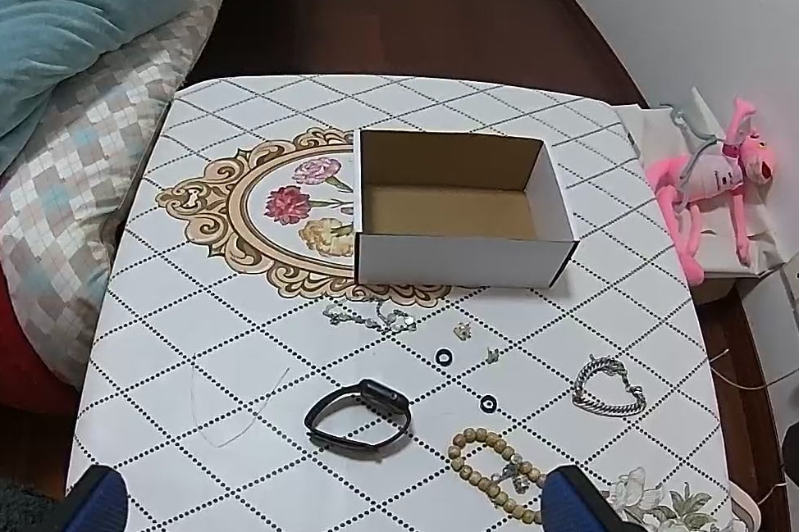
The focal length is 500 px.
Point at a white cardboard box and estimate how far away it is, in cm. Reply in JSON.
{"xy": [460, 210], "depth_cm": 46.0}
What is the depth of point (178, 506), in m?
0.343
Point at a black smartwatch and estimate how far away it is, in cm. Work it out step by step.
Location: (388, 402)
Opposite edges: (311, 438), (409, 400)
Size in pixels = √((409 - 311)² + (438 - 400)²) = 105 px
True size ≈ 7.6 cm
Distance from the camera = focal length × true size / size in pixels = 500 × 7.6 / 105 = 36.2 cm
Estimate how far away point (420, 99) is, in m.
0.542
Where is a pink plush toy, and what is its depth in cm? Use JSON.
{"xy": [688, 180], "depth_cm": 75.3}
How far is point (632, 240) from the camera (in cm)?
44.6
